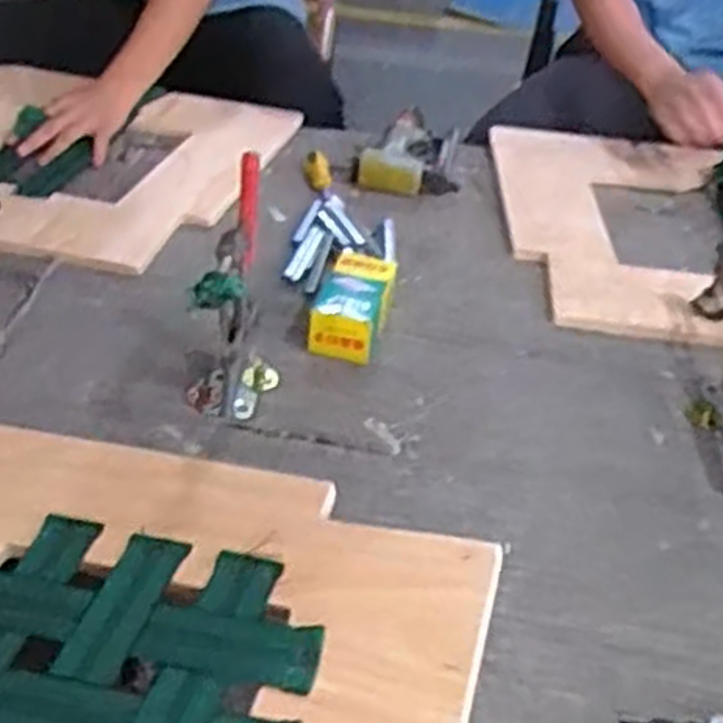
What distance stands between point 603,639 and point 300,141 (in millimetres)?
851

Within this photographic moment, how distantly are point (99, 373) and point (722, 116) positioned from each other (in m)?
0.86

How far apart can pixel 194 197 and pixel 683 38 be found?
2.810 feet

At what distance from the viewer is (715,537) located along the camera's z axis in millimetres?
861

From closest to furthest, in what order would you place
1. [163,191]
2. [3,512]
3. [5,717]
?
1. [5,717]
2. [3,512]
3. [163,191]

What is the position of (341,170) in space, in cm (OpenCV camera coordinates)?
(-2.8, -25.9, 132.9)

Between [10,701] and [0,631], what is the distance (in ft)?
0.20

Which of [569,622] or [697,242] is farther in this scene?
[697,242]

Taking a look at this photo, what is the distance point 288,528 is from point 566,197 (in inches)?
29.35

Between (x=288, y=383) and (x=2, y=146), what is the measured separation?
0.60 meters

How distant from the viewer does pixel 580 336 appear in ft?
3.54

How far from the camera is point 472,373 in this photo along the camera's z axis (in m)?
0.99

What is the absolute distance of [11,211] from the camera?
3.768 ft

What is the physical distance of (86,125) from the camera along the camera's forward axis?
4.230ft

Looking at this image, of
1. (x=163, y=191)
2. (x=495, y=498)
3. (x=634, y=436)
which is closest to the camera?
(x=495, y=498)

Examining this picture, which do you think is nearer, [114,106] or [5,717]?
[5,717]

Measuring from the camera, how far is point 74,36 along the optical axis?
1.52 m

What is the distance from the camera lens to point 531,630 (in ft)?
2.48

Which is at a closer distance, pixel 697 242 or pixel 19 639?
pixel 19 639

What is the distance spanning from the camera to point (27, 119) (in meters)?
1.28

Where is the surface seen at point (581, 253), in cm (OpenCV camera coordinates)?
(25.8, -12.8, 117.9)

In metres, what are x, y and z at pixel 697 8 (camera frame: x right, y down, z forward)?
(0.524, -0.552, 1.545)

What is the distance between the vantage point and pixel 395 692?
0.59 metres
